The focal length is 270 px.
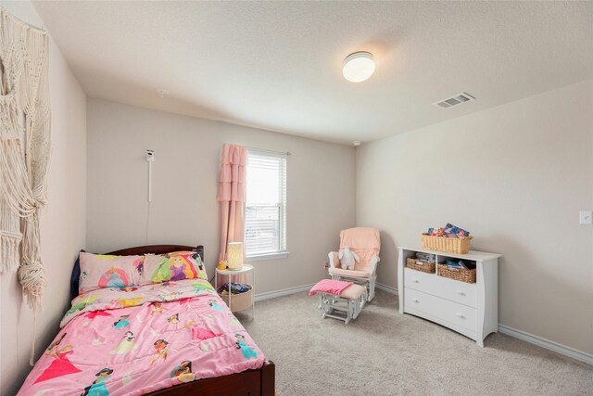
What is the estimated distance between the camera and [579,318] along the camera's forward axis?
2336mm

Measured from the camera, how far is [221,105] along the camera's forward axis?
2926 mm

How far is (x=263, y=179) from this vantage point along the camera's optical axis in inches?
151

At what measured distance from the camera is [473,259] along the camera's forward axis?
2607 millimetres

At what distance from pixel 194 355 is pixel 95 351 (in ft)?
1.88

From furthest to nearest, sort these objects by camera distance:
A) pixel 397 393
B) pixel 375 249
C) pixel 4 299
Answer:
pixel 375 249 → pixel 397 393 → pixel 4 299

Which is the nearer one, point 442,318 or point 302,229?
point 442,318

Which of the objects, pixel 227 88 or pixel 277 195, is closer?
pixel 227 88

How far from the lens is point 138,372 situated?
1.24 m

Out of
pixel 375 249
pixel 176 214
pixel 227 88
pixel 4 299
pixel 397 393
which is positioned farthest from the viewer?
pixel 375 249

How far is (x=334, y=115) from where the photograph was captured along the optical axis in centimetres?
320

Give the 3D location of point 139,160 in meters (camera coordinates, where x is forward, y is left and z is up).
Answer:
(3.00, 1.77, 0.42)

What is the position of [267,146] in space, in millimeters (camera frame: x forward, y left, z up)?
(3818, 420, 747)

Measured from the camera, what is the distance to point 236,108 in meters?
3.03

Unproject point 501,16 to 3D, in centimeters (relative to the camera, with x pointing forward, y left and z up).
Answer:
(157, -122, 108)

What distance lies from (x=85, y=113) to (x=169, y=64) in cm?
133

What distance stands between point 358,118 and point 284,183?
1398mm

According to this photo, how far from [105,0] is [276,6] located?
3.11 feet

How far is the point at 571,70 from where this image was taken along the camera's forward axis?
2.16 metres

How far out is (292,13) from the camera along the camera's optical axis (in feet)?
5.12

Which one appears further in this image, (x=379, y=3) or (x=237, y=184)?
(x=237, y=184)

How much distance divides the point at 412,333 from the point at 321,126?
2676mm

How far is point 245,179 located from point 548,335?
3.55 meters
